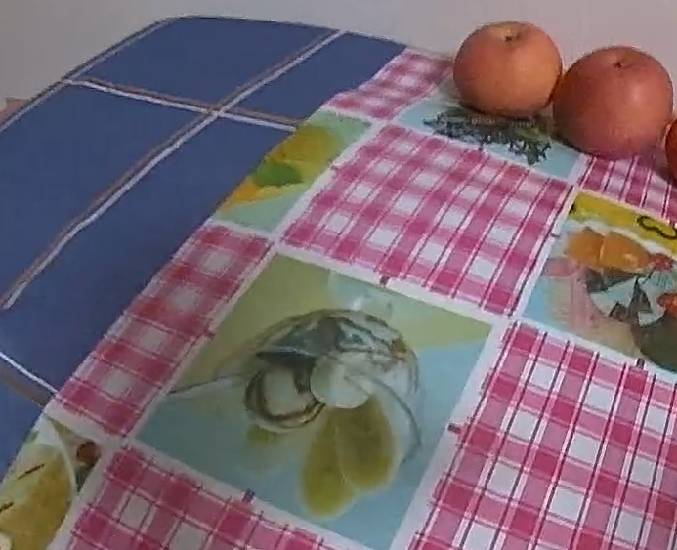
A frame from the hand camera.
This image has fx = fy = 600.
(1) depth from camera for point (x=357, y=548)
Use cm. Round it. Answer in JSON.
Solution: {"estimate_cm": 19}
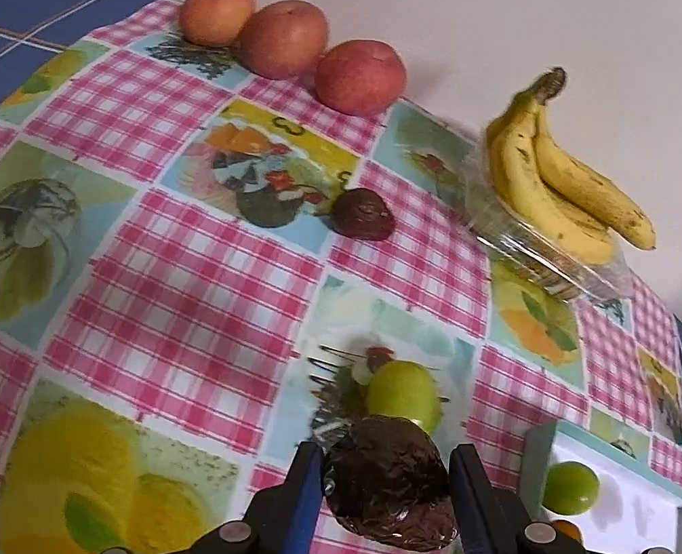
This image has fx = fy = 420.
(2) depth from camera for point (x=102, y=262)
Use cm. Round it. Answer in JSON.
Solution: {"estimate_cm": 20}
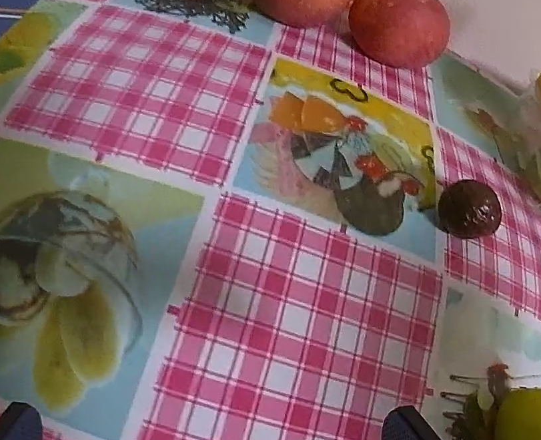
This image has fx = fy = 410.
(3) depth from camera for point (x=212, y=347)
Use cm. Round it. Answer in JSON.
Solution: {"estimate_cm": 16}
